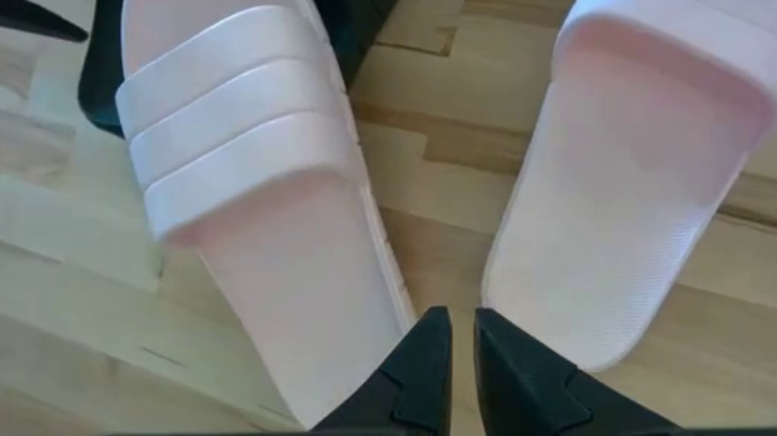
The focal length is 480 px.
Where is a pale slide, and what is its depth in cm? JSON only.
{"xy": [684, 52], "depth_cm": 18.1}
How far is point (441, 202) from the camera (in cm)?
26.0
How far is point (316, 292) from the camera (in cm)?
20.7
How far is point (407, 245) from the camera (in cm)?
26.3
